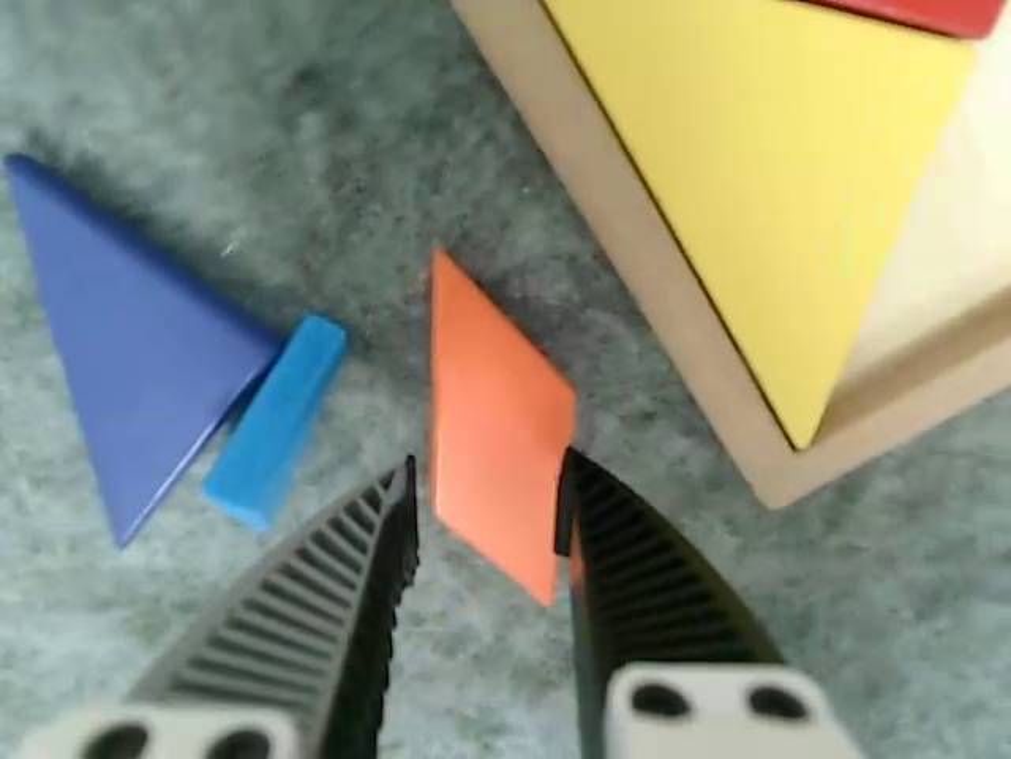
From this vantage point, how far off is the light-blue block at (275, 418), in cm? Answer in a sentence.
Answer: From the lens, the light-blue block at (275, 418) is about 11.9 cm away.
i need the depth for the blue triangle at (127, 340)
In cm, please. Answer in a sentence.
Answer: From the viewpoint of this photo, the blue triangle at (127, 340) is 11.7 cm away.
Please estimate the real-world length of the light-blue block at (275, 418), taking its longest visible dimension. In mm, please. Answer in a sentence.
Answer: Measured along its longest side, the light-blue block at (275, 418) is about 36 mm.
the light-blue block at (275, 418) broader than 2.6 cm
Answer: No
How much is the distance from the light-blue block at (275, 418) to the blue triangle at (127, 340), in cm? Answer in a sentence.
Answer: Taking depth into account, the light-blue block at (275, 418) and the blue triangle at (127, 340) are 2.7 cm apart.
